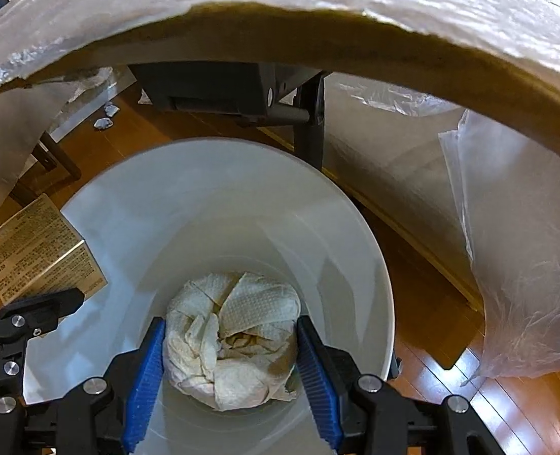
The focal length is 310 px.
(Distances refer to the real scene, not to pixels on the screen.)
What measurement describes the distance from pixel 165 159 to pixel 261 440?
0.835 ft

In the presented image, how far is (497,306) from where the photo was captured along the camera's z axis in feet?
1.34

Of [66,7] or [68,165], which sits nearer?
[66,7]

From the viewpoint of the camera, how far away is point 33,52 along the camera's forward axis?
0.06m

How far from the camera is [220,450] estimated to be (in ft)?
0.72

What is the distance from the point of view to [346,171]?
0.70 meters

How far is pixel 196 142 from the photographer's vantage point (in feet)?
0.77

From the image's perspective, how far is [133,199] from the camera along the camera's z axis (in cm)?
25.1

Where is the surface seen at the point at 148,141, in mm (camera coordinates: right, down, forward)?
(-541, -371, 1199)

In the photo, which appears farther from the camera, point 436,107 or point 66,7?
point 436,107

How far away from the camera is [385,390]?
0.07 meters

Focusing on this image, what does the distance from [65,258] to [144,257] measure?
0.599 feet

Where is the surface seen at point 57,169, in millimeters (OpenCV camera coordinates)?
(-1028, -300, 1178)

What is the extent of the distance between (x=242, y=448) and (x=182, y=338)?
0.618ft

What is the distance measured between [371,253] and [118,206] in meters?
0.21

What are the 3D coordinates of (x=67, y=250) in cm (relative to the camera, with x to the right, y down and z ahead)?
(-10.2, 1.0, 12.6)

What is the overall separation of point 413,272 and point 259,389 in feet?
2.92

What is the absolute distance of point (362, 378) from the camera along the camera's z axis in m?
0.08

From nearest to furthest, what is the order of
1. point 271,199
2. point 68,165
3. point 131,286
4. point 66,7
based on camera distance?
1. point 66,7
2. point 271,199
3. point 131,286
4. point 68,165

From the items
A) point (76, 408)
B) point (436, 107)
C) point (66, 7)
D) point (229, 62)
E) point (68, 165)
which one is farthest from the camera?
point (68, 165)

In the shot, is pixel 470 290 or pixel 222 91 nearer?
pixel 222 91

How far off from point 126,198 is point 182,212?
0.06m

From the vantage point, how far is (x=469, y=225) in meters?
0.48
